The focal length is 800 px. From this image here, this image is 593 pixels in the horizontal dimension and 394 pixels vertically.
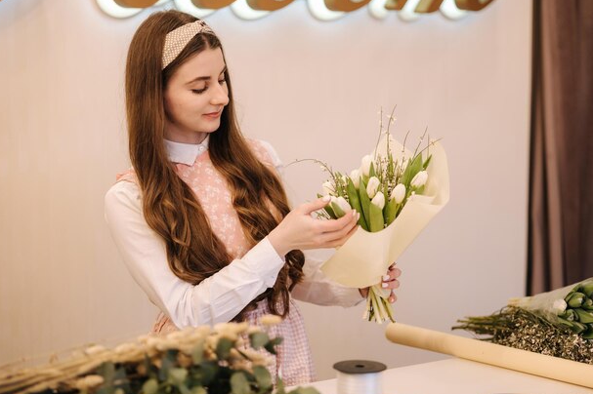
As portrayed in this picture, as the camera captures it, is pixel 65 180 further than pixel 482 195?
No

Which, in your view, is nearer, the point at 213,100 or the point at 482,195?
the point at 213,100

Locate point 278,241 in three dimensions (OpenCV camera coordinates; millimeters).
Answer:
(-44, 112, 2002)

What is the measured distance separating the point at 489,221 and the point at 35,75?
7.53 ft

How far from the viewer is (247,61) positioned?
3351mm

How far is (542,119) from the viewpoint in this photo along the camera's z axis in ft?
13.4

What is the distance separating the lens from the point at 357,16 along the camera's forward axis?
3613 mm

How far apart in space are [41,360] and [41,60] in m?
2.03

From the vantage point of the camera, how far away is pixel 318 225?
193cm

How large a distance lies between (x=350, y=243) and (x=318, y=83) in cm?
173

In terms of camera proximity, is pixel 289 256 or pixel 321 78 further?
pixel 321 78

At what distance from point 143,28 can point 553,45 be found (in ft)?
8.17

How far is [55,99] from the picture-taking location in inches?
119

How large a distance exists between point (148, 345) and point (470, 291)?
311cm

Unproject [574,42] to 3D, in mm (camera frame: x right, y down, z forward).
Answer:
(1397, -777, 3989)

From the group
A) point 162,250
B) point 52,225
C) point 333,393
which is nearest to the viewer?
point 333,393

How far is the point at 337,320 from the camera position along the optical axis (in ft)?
11.9

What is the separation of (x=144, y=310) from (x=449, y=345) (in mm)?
1494

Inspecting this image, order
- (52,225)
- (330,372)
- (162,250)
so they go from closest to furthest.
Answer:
1. (162,250)
2. (52,225)
3. (330,372)

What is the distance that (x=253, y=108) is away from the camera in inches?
133

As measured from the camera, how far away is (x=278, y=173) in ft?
8.00

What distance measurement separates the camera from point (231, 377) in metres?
1.12

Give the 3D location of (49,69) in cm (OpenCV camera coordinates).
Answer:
(-93, -48, 300)
